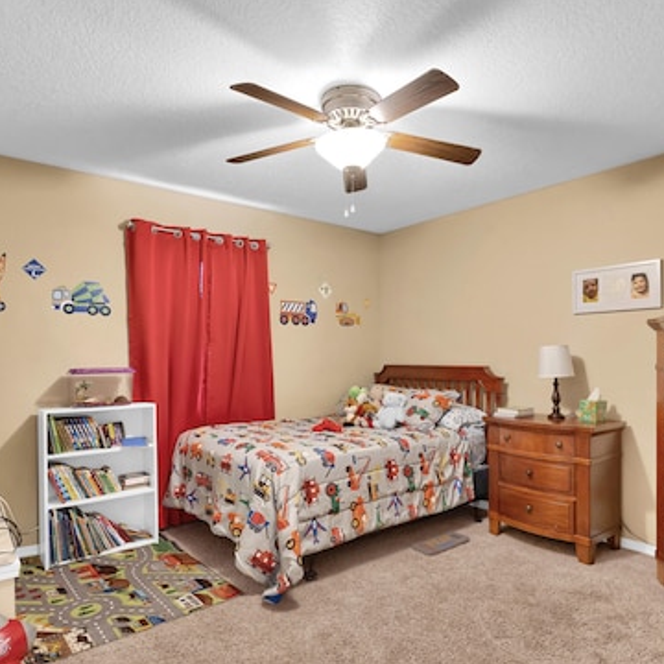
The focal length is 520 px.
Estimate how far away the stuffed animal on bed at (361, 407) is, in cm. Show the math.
Opposite edges: (361, 386), (361, 426)
Actual size ≈ 32.2 cm
Apparent size = 426 - 386 = 40 px
Depth = focal length × actual size / apparent size = 520 × 32.2 / 40 = 418.6 cm
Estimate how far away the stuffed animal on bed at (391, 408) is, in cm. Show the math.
Opposite edges: (389, 391), (389, 429)
Actual size ≈ 29.1 cm
Apparent size = 429 - 391 = 38 px
Depth = focal length × actual size / apparent size = 520 × 29.1 / 38 = 398.2 cm
